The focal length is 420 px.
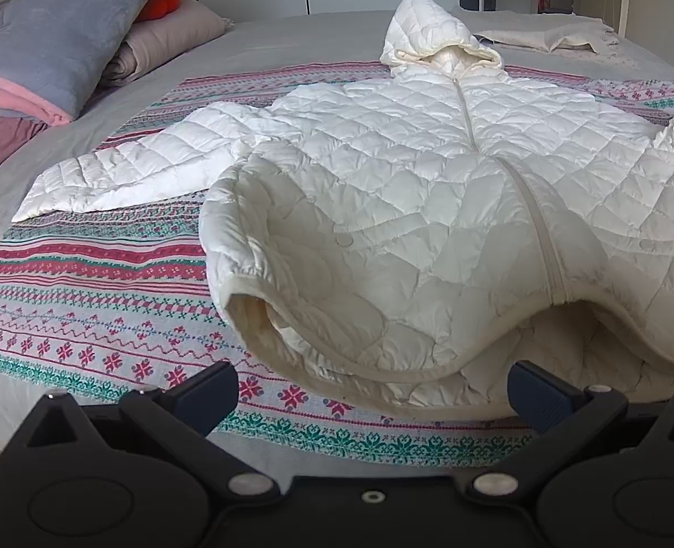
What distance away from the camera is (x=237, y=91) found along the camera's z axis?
2.364 ft

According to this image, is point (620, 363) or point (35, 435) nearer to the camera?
point (35, 435)

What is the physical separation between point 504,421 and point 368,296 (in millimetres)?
114

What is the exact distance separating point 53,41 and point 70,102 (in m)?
0.178

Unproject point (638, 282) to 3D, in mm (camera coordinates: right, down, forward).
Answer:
(216, 7, 243)

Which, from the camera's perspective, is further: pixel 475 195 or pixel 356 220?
pixel 356 220

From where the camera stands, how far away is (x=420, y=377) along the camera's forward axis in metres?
0.206

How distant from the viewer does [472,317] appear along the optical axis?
207 millimetres

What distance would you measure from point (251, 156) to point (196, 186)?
7.6 cm

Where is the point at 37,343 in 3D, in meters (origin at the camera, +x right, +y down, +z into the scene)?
(-0.256, 0.060, 0.283)

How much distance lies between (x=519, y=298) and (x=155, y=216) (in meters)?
0.355

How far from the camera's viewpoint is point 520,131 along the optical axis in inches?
17.09

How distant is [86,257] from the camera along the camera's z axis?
0.362m

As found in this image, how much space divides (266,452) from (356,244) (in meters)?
0.161

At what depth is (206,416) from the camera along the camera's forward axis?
0.117 metres

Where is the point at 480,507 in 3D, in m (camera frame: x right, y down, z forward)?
(0.021, 0.036, 0.054)

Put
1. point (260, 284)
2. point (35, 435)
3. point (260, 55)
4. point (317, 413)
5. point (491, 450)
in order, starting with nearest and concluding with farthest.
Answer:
point (35, 435)
point (260, 284)
point (491, 450)
point (317, 413)
point (260, 55)

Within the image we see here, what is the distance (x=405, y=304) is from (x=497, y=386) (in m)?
0.080

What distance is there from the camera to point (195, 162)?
0.413 metres

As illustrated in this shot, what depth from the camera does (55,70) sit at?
0.727 metres

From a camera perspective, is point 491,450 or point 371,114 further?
point 371,114

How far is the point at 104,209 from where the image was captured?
433 millimetres

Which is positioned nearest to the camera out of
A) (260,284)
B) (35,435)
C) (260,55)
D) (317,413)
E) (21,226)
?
(35,435)
